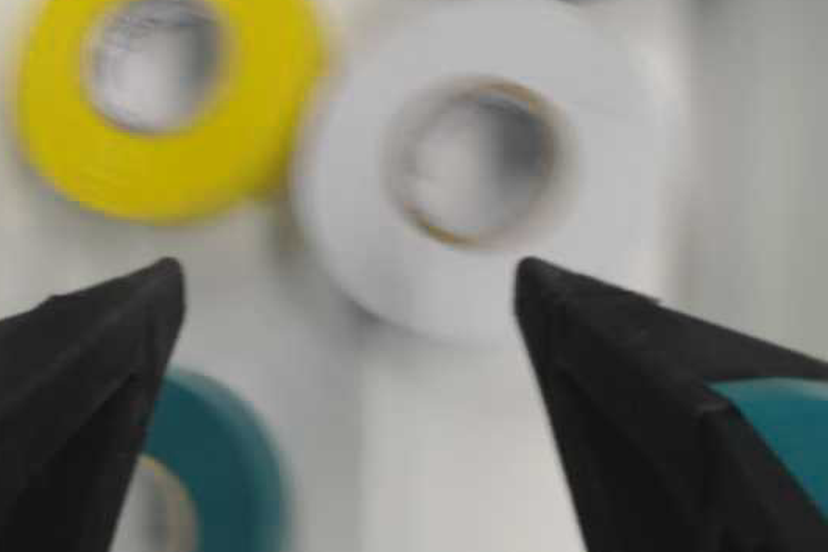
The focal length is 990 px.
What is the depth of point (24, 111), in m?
0.226
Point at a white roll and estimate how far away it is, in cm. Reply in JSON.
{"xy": [420, 205], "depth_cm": 21.4}
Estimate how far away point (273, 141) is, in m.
0.213
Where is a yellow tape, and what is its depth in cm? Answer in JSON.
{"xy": [226, 153], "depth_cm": 21.4}
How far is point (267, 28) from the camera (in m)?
0.215
